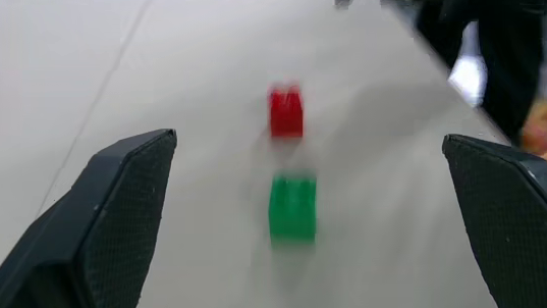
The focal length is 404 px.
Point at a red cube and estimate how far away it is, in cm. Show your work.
Pixel: (285, 110)
Opposite edges: (285, 86), (287, 138)
Span in the image = √((287 − 285)² + (138 − 86)²) = 52 px
Real span ≈ 4.6 cm
Depth = focal length × real span / span in the image = 404 × 4.6 / 52 = 35.7 cm
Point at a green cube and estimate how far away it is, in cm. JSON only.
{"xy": [293, 206], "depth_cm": 26.2}
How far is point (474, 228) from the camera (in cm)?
8.7
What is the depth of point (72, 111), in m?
0.418
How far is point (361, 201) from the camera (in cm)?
29.6
